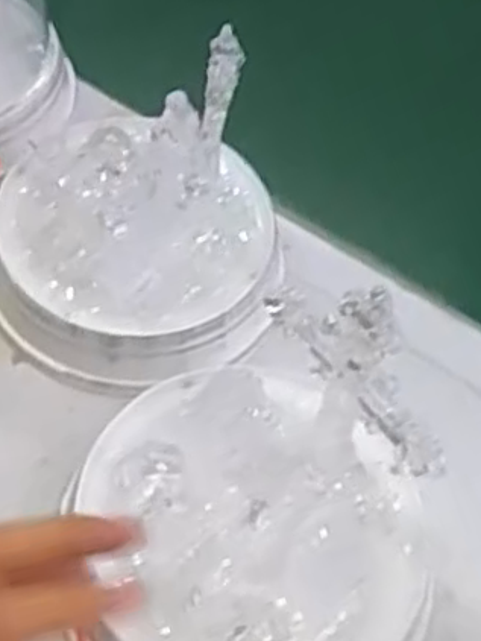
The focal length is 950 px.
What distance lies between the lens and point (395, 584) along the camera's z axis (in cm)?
38.1

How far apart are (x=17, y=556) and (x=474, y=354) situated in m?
0.255

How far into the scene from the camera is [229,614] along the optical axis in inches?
14.38

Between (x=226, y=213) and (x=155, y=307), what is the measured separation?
0.059 meters

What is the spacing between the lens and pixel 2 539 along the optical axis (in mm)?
292

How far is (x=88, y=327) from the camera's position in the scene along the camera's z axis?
429 mm

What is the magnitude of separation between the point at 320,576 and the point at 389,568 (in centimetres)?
2.7

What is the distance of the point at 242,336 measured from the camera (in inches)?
17.47

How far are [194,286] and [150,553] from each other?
0.425 ft

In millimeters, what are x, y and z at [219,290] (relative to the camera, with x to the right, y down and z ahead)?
(-10, -14, 443)

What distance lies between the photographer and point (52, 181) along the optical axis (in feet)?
1.530

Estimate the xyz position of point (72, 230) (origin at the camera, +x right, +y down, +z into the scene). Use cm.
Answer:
(-8.1, -4.3, 45.2)

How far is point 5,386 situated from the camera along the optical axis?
0.447 m

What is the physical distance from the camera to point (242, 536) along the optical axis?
376 millimetres

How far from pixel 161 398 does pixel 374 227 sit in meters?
0.434

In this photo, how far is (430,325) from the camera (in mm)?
468

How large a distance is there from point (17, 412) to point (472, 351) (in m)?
0.216

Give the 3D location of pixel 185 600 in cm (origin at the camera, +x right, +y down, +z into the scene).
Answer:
(-2.1, 10.2, 36.5)
